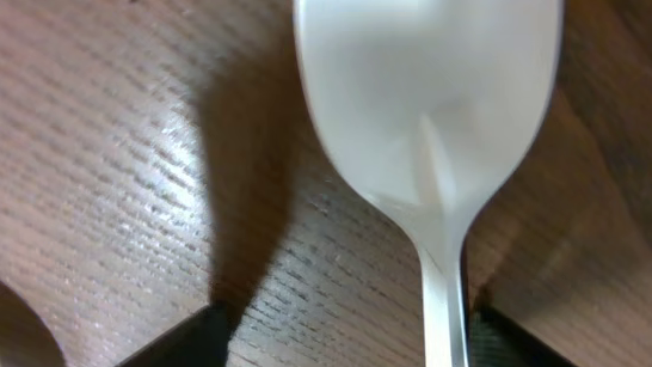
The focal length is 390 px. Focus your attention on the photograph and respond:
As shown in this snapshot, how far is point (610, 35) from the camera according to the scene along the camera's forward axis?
0.210 ft

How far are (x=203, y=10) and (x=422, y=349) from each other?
0.300 feet

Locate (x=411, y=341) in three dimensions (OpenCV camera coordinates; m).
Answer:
(0.022, 0.040, 0.098)

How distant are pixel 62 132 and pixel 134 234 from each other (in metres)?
0.025

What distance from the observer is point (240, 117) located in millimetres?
74

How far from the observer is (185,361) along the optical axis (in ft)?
0.241

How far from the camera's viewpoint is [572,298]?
0.294 ft

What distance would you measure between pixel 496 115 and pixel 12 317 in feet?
0.399

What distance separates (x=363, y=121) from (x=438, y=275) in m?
0.039

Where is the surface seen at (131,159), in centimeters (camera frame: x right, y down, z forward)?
(-3.8, -0.5, 7.9)

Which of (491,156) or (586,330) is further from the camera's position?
(586,330)

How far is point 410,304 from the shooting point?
0.302ft

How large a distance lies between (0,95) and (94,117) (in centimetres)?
1.7

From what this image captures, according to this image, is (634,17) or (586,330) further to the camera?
(586,330)

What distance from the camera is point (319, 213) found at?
0.270 ft

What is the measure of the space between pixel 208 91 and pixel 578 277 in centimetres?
9.1

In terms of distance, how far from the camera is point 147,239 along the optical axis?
0.286ft

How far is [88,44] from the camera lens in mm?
69

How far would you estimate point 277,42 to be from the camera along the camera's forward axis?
67mm

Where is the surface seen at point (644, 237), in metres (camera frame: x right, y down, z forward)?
(0.070, 0.012, 0.081)
